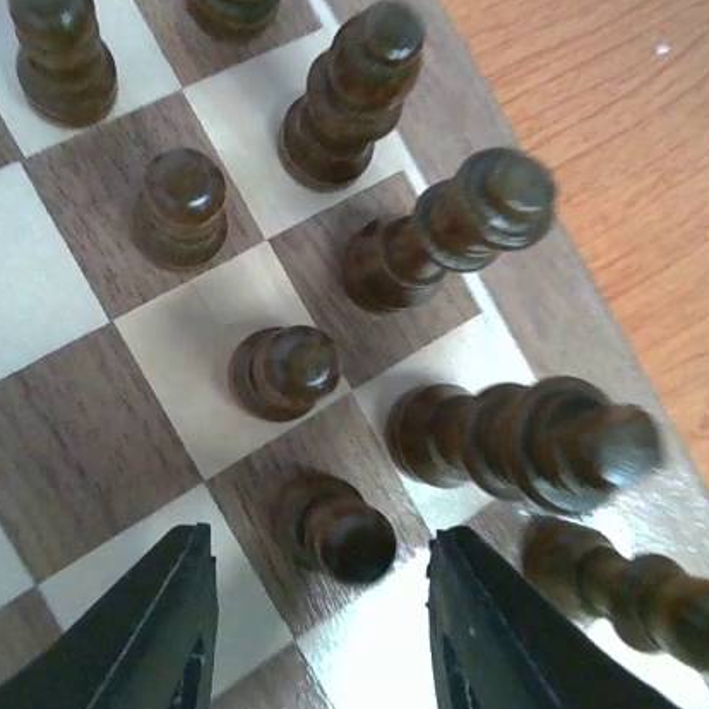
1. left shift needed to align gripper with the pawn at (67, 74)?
Yes.
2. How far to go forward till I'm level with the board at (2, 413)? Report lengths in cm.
1.7
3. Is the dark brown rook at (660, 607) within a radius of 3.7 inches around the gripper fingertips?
Yes.
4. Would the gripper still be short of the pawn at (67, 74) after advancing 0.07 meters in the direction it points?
No.
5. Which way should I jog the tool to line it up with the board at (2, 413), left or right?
left
